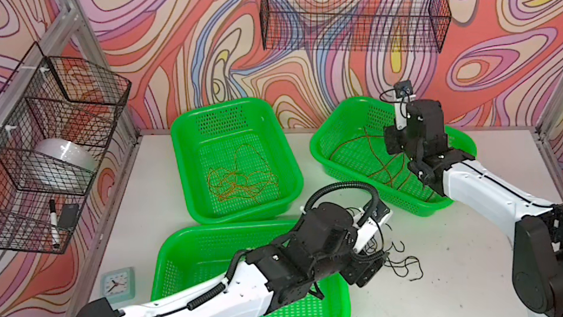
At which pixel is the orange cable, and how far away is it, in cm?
(250, 176), 111.7 cm
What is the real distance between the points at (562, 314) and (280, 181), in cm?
71.4
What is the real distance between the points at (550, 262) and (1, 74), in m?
0.918
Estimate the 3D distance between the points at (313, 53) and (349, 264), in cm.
60.5
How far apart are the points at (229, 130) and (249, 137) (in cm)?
6.1
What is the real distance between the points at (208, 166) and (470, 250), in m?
0.689
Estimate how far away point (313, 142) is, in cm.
109.7
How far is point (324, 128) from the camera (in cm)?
113.2
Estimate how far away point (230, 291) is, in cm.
52.3
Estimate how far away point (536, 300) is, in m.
0.557
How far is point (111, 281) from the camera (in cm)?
91.1
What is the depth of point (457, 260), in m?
0.982
